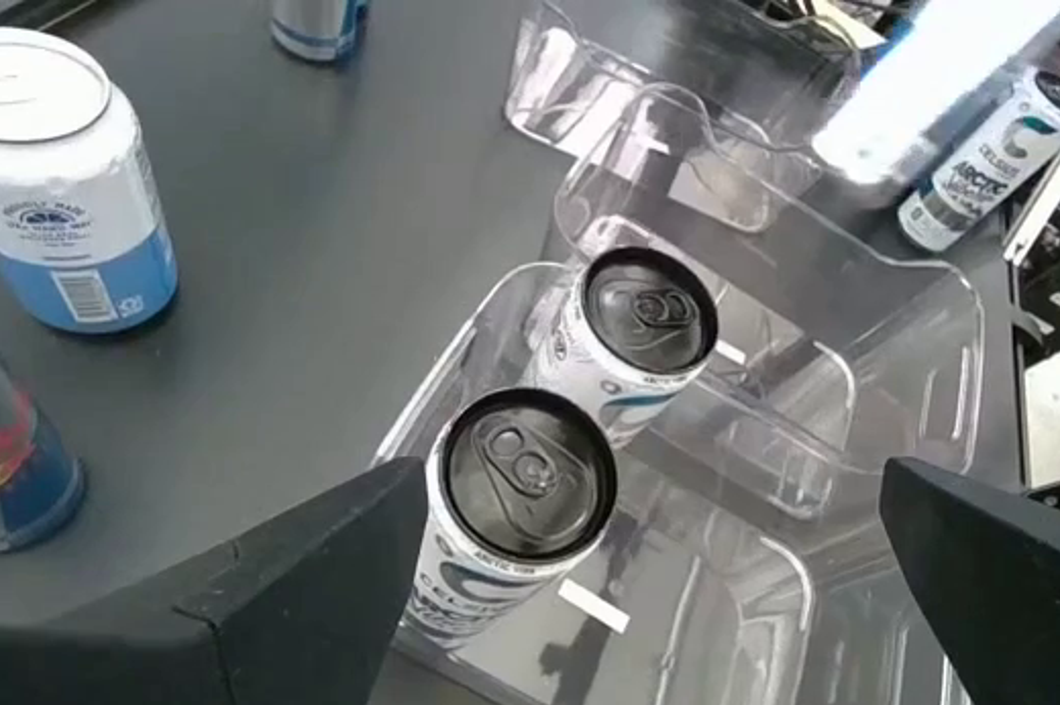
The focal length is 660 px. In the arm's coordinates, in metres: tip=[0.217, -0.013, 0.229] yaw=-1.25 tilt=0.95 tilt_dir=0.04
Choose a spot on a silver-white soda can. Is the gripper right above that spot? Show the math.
Silver-white soda can: pixel (624, 353)
Where the gripper would land: (432, 671)
Error right in the image ≈ 0.027 m
Error up in the image ≈ 0.083 m
Image right, in the arm's axes = (cos(yaw), sin(yaw)) = (cos(-1.25), sin(-1.25)) = (0.315, -0.949)
Image up, in the arm's axes = (-sin(yaw), cos(yaw)) = (0.949, 0.315)
Move = error right · image right + error up · image up = 0.027 · (0.315, -0.949) + 0.083 · (0.949, 0.315) = (0.087, 0.001) m
Goal = tip + move = (0.217, -0.013) + (0.087, 0.001) = (0.304, -0.012) m
Length of the move = √(0.087² + 0.001²) = 0.087 m
Lined up (within 0.02 m)? 0.087 ≥ 0.02, so no
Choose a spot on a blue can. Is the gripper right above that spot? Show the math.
Blue can: pixel (13, 467)
Where the gripper would land: (432, 671)
Error right in the image ≈ -0.164 m
Error up in the image ≈ 0.050 m
Image right, in the arm's axes = (cos(yaw), sin(yaw)) = (cos(-1.25), sin(-1.25)) = (0.315, -0.949)
Image up, in the arm's axes = (-sin(yaw), cos(yaw)) = (0.949, 0.315)
Move = error right · image right + error up · image up = -0.164 · (0.315, -0.949) + 0.050 · (0.949, 0.315) = (-0.004, 0.171) m
Goal = tip + move = (0.217, -0.013) + (-0.004, 0.171) = (0.213, 0.158) m
Length of the move = √((-0.004)² + 0.171²) = 0.171 m
Lined up (within 0.02 m)? 0.171 ≥ 0.02, so no
